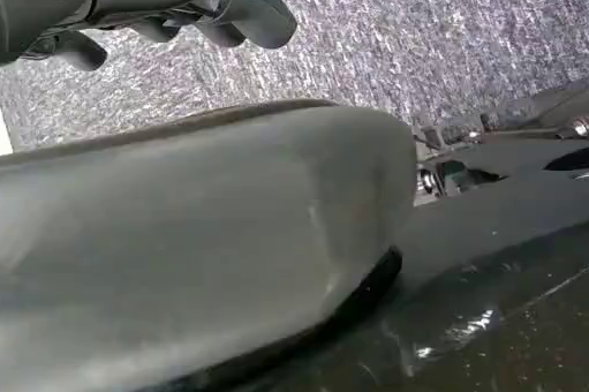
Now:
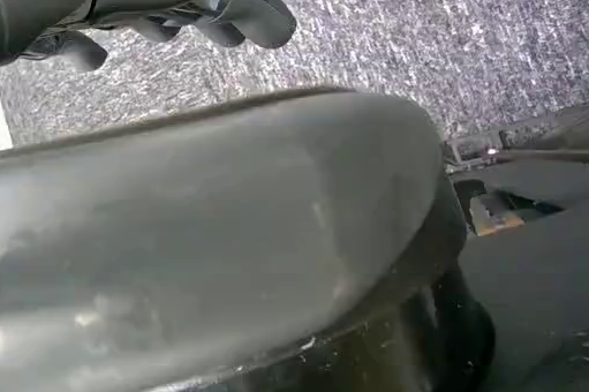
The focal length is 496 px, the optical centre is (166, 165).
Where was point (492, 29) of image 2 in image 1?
[472, 15]
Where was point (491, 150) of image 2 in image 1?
[472, 133]
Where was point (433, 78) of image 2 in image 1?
[417, 66]
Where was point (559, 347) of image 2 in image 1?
[444, 273]
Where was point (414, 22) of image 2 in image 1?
[397, 11]
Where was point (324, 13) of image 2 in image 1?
[310, 4]
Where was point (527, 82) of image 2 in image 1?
[507, 66]
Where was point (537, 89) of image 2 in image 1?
[517, 73]
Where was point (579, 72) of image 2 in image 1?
[556, 55]
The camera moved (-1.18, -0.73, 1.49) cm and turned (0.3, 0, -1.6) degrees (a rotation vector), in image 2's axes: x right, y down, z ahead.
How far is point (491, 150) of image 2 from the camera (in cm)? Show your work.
Match in image 1: (472, 133)
Lens distortion: small
Without the rotation = (472, 133) rotated by (-0.3, 0, 1.6) degrees = (473, 144)
Shift in x = 473 − 491 = -18 px
Pixels from centre = 473 − 166 = 307 px
Depth = (focal length × move right − pixels from centre × move ahead) ÷ shift = (496 × (-1.18) − 307 × 1.49) ÷ (-18) = (-585.28 − 457.43) ÷ (-18) = -1042.71 ÷ (-18) = 57.9 cm
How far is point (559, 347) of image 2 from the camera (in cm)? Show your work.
Match in image 1: (444, 273)
Lens distortion: too large to triangulate
Depth by eye ≈ 8.2 cm
